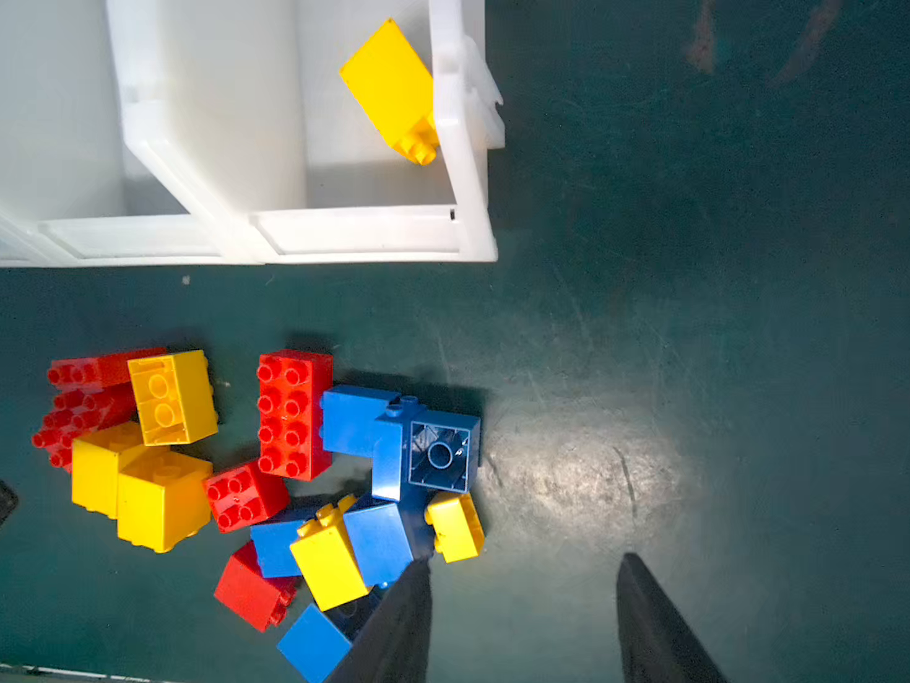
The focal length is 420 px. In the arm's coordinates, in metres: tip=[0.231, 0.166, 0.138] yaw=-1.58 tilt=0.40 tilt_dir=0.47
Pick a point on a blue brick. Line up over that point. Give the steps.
Blue brick: pixel (353, 406)
Spot straight below the gripper: (557, 418)
Gap right in the picture ≈ -0.109 m
Gap up in the picture ≈ 0.005 m
Picture right, in the arm's axes = (cos(yaw), sin(yaw)) = (cos(-1.58), sin(-1.58)) = (-0.009, -1.000)
Picture up, in the arm's axes = (-sin(yaw), cos(yaw)) = (1.000, -0.009)
Move = gap right * picture right + gap up * picture up = -0.109 * (-0.009, -1.000) + 0.005 * (1.000, -0.009) = (0.006, 0.109) m
Goal = tip + move = (0.231, 0.166) + (0.006, 0.109) = (0.237, 0.275) m
Length of the move = sqrt(0.006^2 + 0.109^2) = 0.109 m
Lined up already (within 0.02 m)? 0.109 >= 0.02, so no
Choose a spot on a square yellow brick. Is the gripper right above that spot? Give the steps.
Square yellow brick: pixel (106, 450)
Spot straight below the gripper: (557, 418)
Gap right in the picture ≈ -0.257 m
Gap up in the picture ≈ -0.021 m
Picture right, in the arm's axes = (cos(yaw), sin(yaw)) = (cos(-1.58), sin(-1.58)) = (-0.009, -1.000)
Picture up, in the arm's axes = (-sin(yaw), cos(yaw)) = (1.000, -0.009)
Move = gap right * picture right + gap up * picture up = -0.257 * (-0.009, -1.000) + (-0.021) * (1.000, -0.009) = (-0.019, 0.257) m
Goal = tip + move = (0.231, 0.166) + (-0.019, 0.257) = (0.212, 0.423) m
Length of the move = sqrt((-0.019)^2 + 0.257^2) = 0.258 m
Lined up (within 0.02 m)? 0.258 >= 0.02, so no
